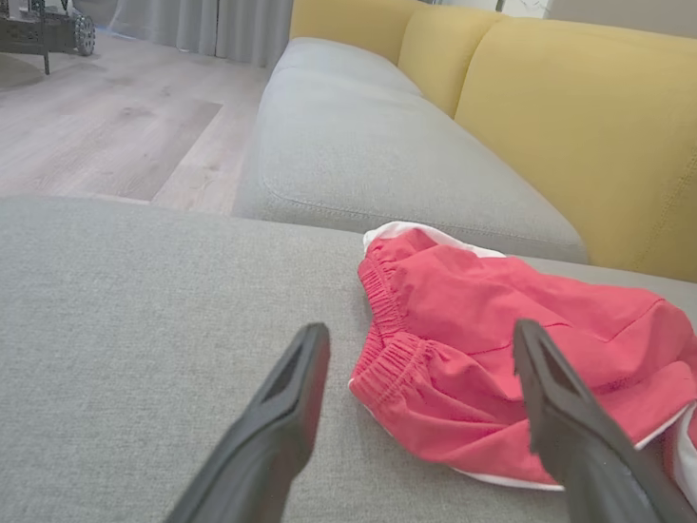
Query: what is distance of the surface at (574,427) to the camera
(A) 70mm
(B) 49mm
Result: (A)
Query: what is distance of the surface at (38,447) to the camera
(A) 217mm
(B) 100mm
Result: (A)
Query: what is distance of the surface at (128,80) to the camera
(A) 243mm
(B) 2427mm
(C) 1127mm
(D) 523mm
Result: (B)
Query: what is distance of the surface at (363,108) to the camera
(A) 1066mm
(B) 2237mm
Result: (A)
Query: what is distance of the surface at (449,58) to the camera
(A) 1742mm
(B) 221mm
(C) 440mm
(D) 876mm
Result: (A)
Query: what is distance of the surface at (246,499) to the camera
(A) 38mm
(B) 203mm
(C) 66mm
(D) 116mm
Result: (C)
